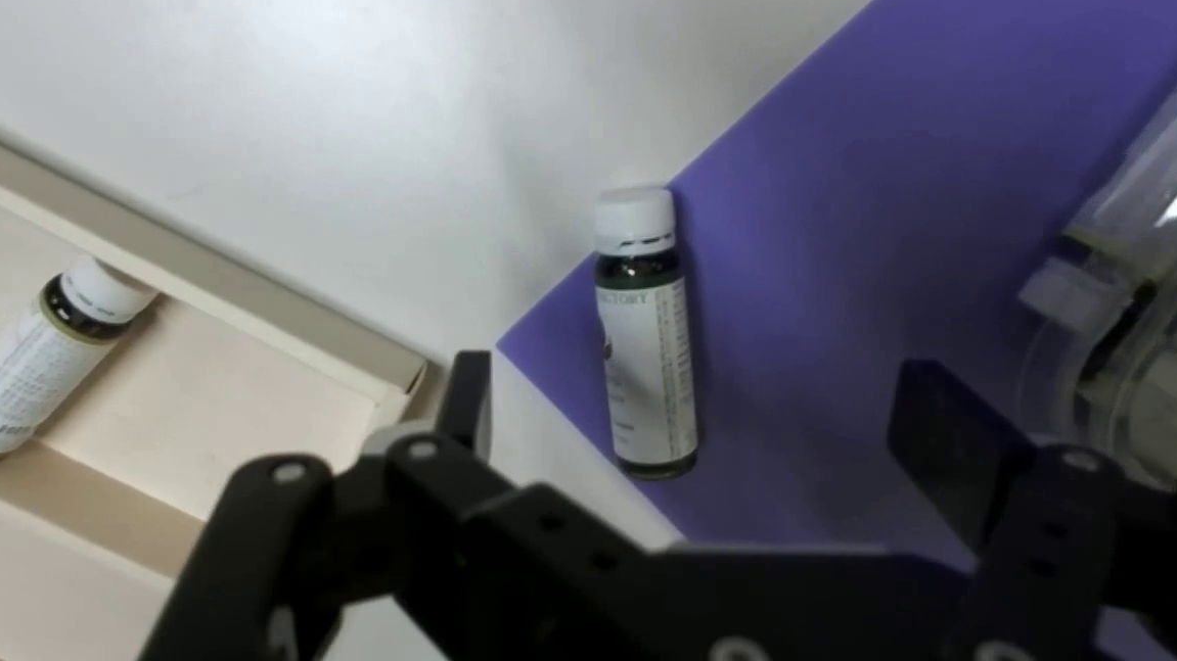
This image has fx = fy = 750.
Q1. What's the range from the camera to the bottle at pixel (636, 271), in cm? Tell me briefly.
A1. Relative to the camera, the bottle at pixel (636, 271) sits at a depth of 19.3 centimetres.

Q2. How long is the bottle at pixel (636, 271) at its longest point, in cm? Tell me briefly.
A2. The overall length of the bottle at pixel (636, 271) works out to 8.0 centimetres.

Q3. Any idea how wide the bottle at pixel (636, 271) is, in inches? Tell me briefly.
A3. Edge to edge, the bottle at pixel (636, 271) spans 0.9 inches.

